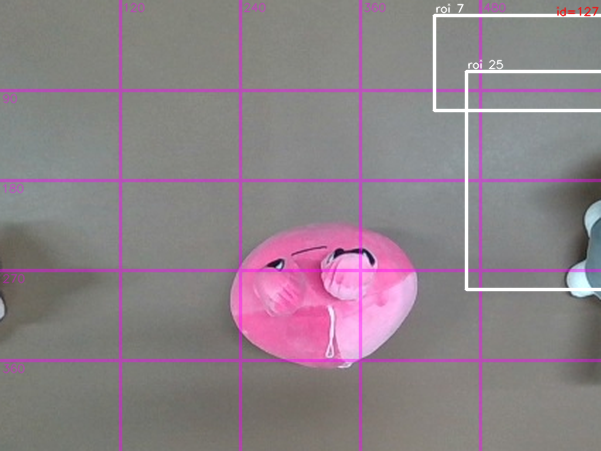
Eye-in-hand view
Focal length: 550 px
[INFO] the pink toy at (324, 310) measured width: 18.6 centimeters.
